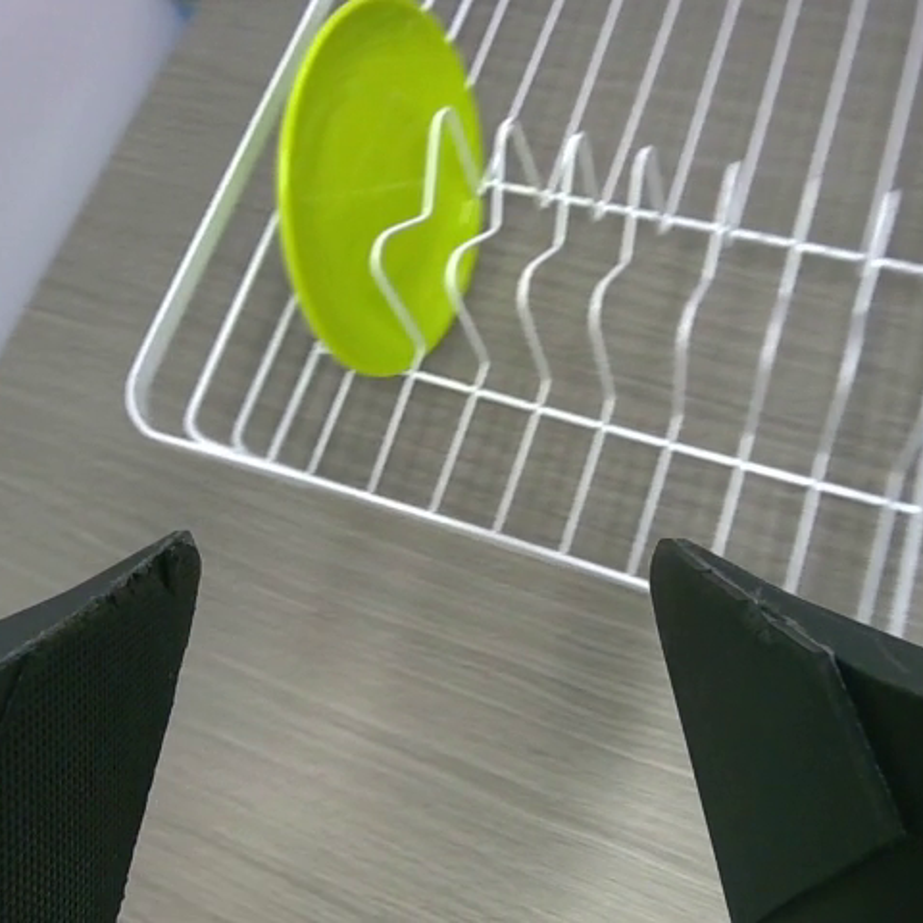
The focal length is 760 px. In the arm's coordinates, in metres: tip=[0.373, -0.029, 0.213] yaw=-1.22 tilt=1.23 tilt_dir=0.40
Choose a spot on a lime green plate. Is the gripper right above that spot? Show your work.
Lime green plate: at (379, 183)
Spot straight below the gripper: (489, 656)
Gap right in the picture ≈ -0.037 m
Gap up in the picture ≈ 0.179 m
Picture right, in the arm's axes = (cos(yaw), sin(yaw)) = (cos(-1.22), sin(-1.22)) = (0.344, -0.939)
Picture up, in the arm's axes = (-sin(yaw), cos(yaw)) = (0.939, 0.344)
Move = gap right · picture right + gap up · picture up = -0.037 · (0.344, -0.939) + 0.179 · (0.939, 0.344) = (0.155, 0.096) m
Goal = tip + move = (0.373, -0.029) + (0.155, 0.096) = (0.528, 0.067) m
Distance to move = √(0.155² + 0.096²) = 0.182 m
Lined up (within 0.02 m)? 0.182 ≥ 0.02, so no
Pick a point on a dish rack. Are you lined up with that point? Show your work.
Dish rack: at (600, 558)
Spot straight below the gripper: (489, 656)
Gap right in the picture ≈ 0.050 m
Gap up in the picture ≈ 0.041 m
Picture right, in the arm's axes = (cos(yaw), sin(yaw)) = (cos(-1.22), sin(-1.22)) = (0.344, -0.939)
Picture up, in the arm's axes = (-sin(yaw), cos(yaw)) = (0.939, 0.344)
Move = gap right · picture right + gap up · picture up = 0.050 · (0.344, -0.939) + 0.041 · (0.939, 0.344) = (0.056, -0.033) m
Goal = tip + move = (0.373, -0.029) + (0.056, -0.033) = (0.429, -0.062) m
Distance to move = √(0.056² + (-0.033)²) = 0.065 m
Lined up (within 0.02 m)? 0.065 ≥ 0.02, so no
